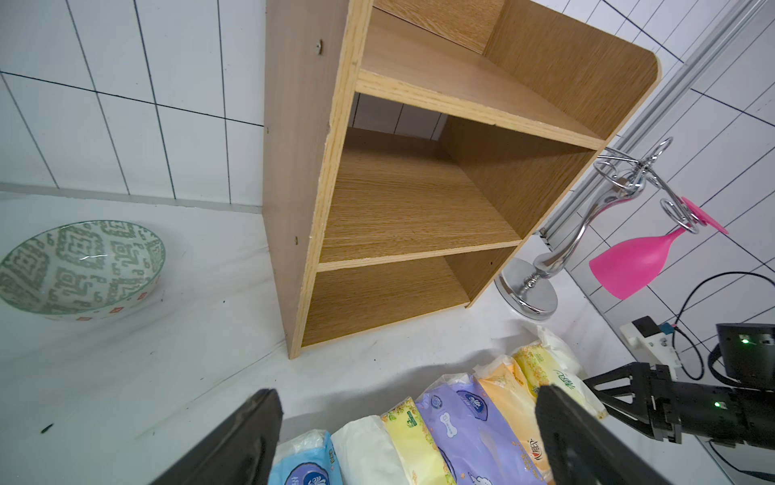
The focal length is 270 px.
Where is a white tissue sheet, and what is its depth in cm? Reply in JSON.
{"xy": [369, 462], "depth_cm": 25.1}
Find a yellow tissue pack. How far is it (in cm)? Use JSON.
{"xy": [426, 469], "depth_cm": 27.0}
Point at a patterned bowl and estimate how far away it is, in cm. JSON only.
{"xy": [84, 270], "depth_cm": 30.9}
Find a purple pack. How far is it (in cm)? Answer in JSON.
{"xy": [482, 452], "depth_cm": 29.1}
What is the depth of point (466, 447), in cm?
29.0
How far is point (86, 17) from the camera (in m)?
0.298
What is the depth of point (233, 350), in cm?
32.3
